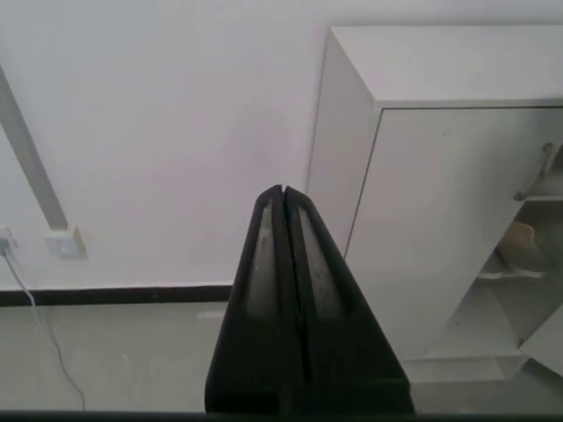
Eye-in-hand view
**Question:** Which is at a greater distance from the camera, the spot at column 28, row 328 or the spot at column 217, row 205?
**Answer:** the spot at column 28, row 328

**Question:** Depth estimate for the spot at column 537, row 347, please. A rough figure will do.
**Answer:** 37 inches

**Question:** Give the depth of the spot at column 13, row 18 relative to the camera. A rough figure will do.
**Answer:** 24 inches

